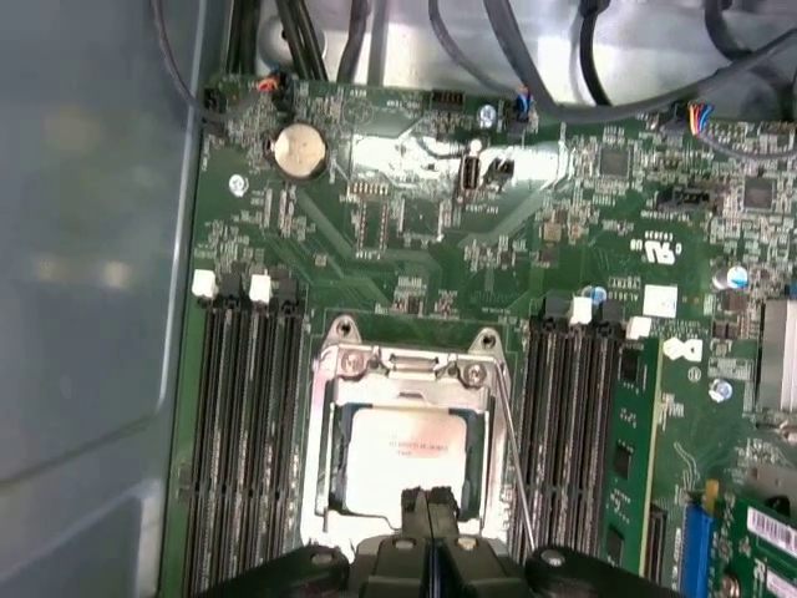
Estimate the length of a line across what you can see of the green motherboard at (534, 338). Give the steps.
Real size ≈ 22.4 cm
Endpoints: (183, 338), (760, 338)
Size in the image = 760 - 183 = 577 px
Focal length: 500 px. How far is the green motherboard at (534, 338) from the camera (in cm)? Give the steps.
Depth = focal length * real size / size in the image = 500 * 22.4 / 577 = 19.4 cm
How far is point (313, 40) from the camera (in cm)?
20.6
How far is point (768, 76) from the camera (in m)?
0.191
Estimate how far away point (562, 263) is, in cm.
19.3
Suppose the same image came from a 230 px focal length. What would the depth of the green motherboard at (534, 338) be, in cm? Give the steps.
Depth = focal length * real size / size in the image = 230 * 22.4 / 577 = 8.9 cm
